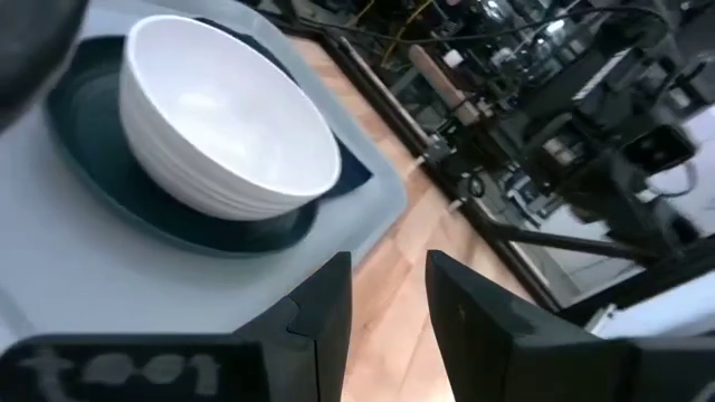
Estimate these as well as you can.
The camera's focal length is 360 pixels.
Question: How far is it, along the gripper's heading, from the fingertips to the bowl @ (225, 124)? Use a full sentence.
Answer: Along the gripper's pointing direction, the bowl lies ahead of the fingertips by 19.4 cm.

Question: If the end effector should aim straight at the bowl, what in-plane move is needed? Use a full sentence.
Answer: To line the gripper up with the bowl, it should move 11.8 cm left and 1.7 cm up.

